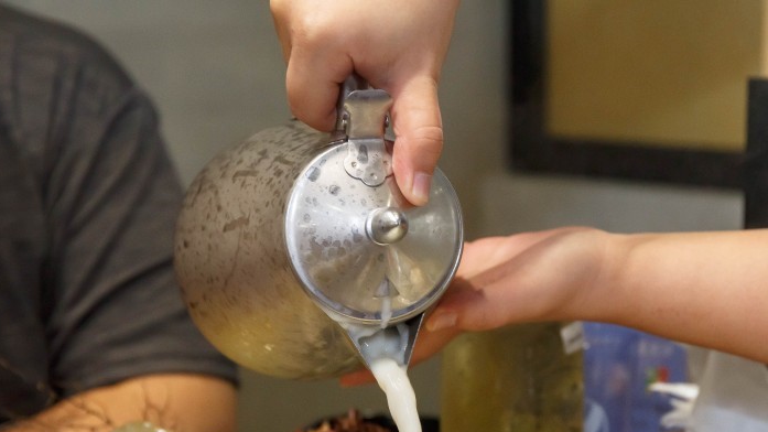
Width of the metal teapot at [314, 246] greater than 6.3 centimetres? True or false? true
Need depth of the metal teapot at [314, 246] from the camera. Roughly 89.8 centimetres.
